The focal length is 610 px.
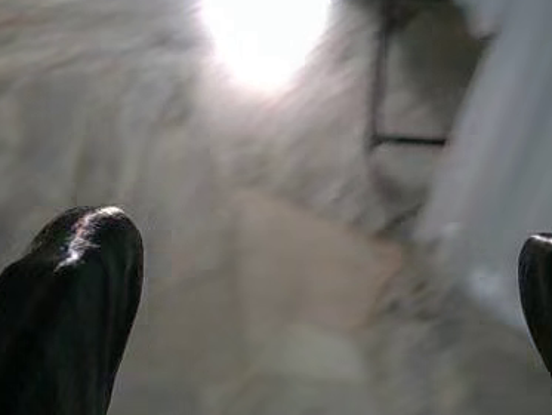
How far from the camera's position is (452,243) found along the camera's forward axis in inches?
41.43

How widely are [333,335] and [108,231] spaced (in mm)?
897

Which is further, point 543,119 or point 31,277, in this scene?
point 543,119

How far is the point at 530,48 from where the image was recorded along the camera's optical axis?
0.766m

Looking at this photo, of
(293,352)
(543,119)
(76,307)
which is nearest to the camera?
(76,307)

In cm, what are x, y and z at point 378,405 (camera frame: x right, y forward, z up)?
(15.1, 87.7, -28.8)

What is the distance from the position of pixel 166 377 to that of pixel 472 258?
53.9 cm

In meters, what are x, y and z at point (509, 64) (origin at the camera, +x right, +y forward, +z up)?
(0.316, 0.801, 0.192)

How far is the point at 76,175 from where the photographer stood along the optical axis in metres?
1.218

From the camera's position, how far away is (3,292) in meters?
0.073

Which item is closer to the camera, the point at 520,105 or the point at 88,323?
the point at 88,323

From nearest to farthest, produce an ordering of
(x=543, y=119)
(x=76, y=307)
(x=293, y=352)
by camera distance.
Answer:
(x=76, y=307) < (x=543, y=119) < (x=293, y=352)

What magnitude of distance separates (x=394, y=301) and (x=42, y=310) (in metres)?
0.972

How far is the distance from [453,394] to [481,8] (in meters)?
0.556

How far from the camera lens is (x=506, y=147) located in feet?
2.807

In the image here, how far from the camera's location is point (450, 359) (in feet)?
3.041

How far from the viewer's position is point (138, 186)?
1.199m

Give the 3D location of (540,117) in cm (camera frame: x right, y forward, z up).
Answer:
(35.3, 78.7, 11.9)

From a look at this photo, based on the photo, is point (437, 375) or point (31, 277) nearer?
point (31, 277)

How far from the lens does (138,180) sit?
3.968ft

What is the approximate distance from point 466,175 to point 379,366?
12.89 inches

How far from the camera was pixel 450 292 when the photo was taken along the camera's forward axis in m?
1.020
